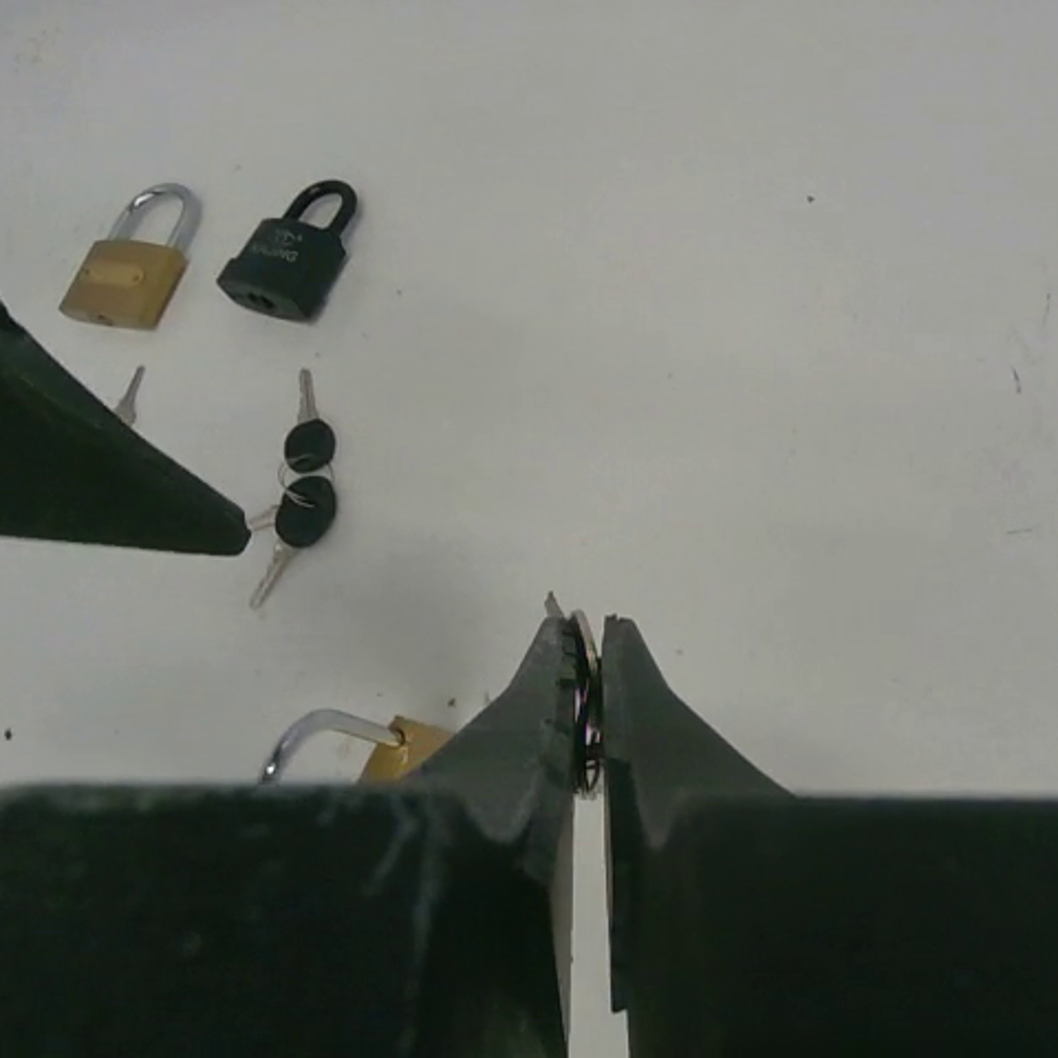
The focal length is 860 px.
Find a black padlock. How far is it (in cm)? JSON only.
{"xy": [281, 276], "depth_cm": 45.2}
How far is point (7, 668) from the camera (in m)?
0.436
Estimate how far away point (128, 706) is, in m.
0.410
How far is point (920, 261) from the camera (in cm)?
39.4
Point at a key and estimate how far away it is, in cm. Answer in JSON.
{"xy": [305, 512], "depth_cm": 41.2}
